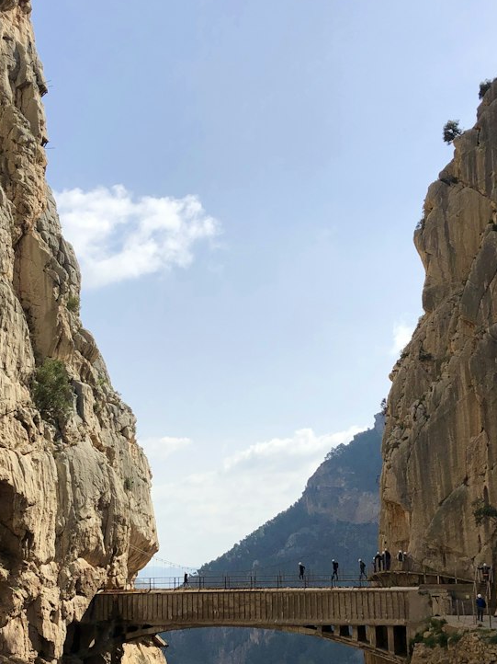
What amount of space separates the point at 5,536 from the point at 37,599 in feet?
7.37

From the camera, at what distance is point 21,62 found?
34.5 metres

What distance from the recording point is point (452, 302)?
128 ft

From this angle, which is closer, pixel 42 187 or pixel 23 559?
pixel 23 559

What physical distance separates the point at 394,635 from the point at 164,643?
1564 cm

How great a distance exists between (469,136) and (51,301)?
68.8 ft

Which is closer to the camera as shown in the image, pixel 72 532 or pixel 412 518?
pixel 72 532

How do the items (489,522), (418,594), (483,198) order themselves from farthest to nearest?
(483,198) → (489,522) → (418,594)

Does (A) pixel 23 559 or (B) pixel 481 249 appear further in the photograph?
(B) pixel 481 249

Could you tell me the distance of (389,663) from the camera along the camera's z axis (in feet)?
91.9

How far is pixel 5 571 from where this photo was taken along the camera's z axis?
84.8 ft

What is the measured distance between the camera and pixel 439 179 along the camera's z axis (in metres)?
42.0

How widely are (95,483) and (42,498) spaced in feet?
11.5

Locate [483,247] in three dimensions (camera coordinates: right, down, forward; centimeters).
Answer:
(997, -350, 3666)

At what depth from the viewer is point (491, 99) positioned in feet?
131

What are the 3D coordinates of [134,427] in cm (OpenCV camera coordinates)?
(-513, 430, 3793)

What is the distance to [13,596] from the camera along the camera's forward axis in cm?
2548

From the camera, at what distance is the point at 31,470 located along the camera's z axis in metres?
27.7

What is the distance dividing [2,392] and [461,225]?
22217mm

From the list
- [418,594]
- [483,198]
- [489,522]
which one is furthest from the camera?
[483,198]

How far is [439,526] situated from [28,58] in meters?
25.3

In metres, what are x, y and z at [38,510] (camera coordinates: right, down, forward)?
(-6.97, 5.93, 27.65)

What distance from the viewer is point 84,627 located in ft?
96.0
